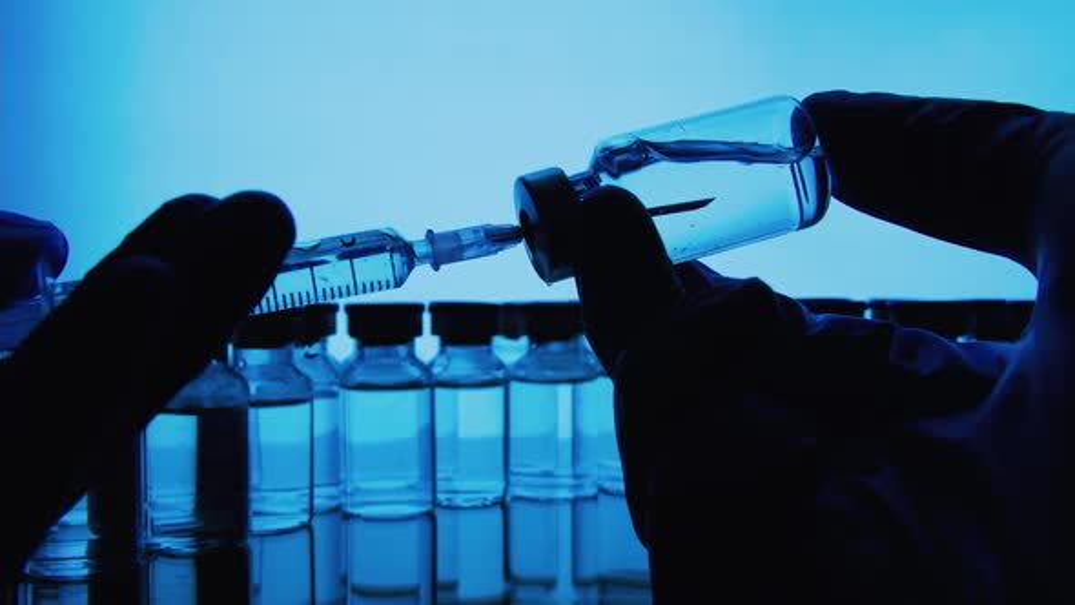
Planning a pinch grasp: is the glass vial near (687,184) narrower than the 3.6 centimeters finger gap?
yes
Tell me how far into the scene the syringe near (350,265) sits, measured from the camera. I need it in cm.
18.0
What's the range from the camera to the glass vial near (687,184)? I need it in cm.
18.3
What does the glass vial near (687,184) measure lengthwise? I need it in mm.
52
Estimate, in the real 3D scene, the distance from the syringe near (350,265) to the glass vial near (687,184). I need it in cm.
5.8
